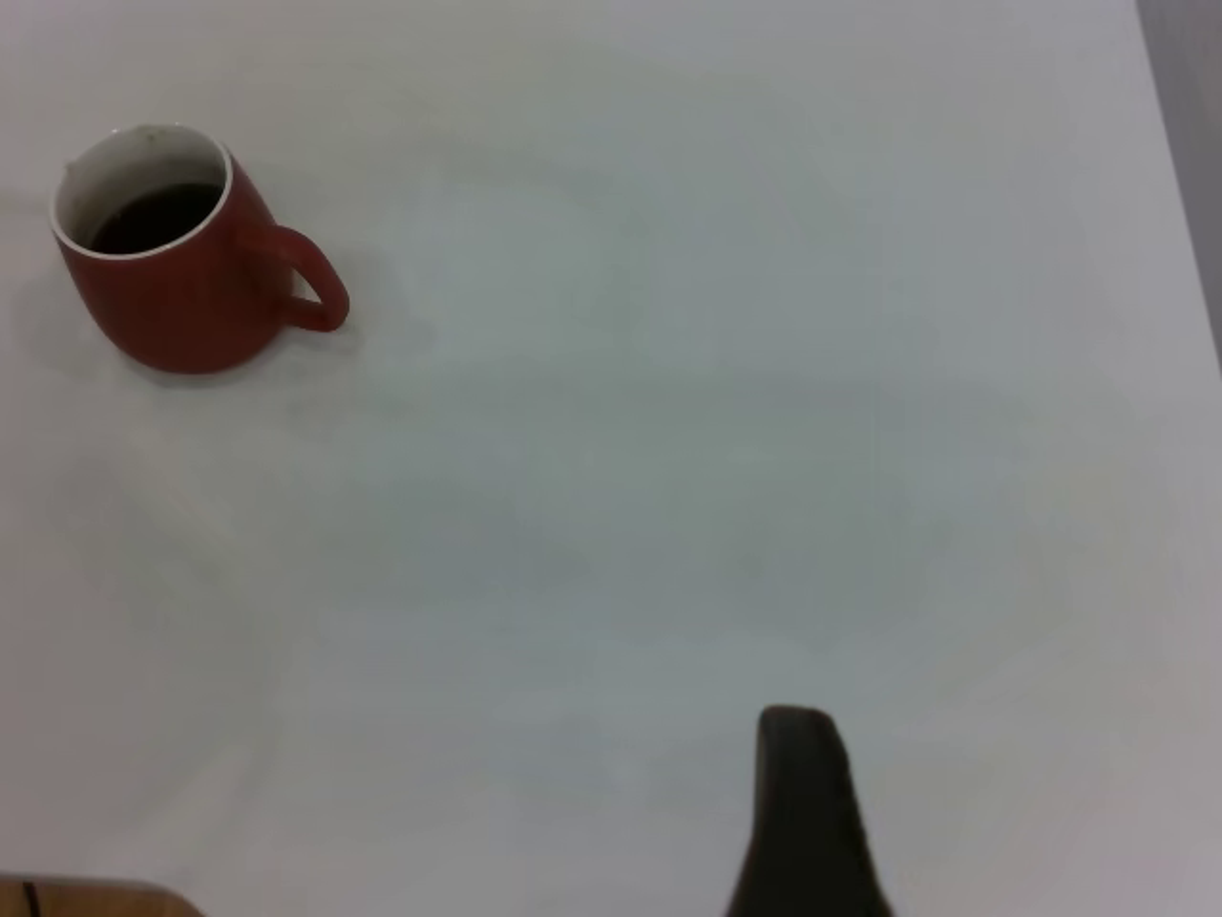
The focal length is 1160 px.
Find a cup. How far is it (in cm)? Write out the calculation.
Pixel: (182, 285)
Edge pixels: (97, 325), (262, 201)
Size in pixels = √((262 − 97)² + (325 − 201)²) = 206 px
Actual size ≈ 9.5 cm
Distance = focal length × actual size / size in pixels = 1160 × 9.5 / 206 = 53.5 cm
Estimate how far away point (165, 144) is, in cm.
55.3
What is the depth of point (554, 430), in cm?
55.1
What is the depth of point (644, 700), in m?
0.486
